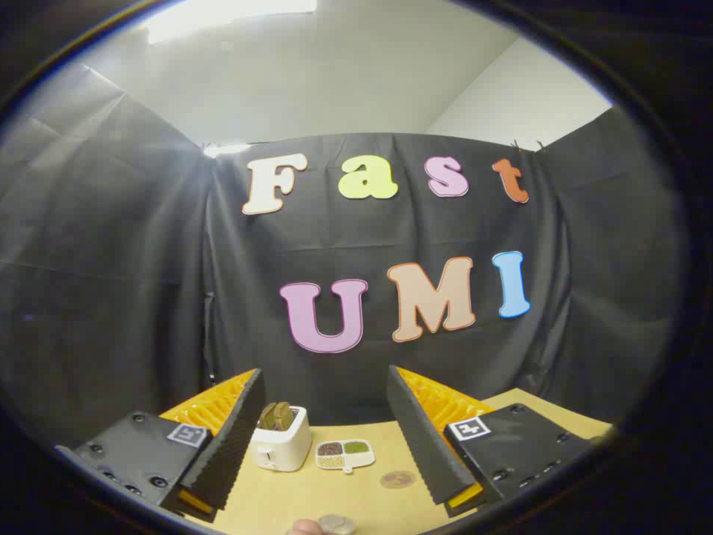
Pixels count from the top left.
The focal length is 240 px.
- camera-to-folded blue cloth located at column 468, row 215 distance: Can't see any folded blue cloth
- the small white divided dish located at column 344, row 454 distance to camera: 47 centimeters
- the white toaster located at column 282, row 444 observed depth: 38 centimeters
